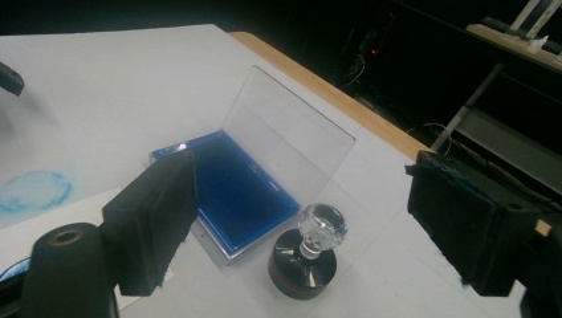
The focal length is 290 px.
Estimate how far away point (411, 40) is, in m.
1.62
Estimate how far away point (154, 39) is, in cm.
49.4
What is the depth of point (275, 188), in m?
0.29
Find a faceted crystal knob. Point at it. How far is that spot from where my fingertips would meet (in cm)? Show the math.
Where the fingertips would meet: at (303, 175), depth: about 11.2 cm
Faceted crystal knob: at (322, 227), depth: about 19.4 cm
Forward = object depth - fingertip depth = 19.4 - 11.2 = 8.2 cm
Right of the fingertips: about 2.0 cm
Down from the fingertips: about 3.9 cm
Distance = sqrt(forward^2 + right^2 + down^2) = sqrt(8.2^2 + 2.0^2 + 3.9^2) = 9.3 cm
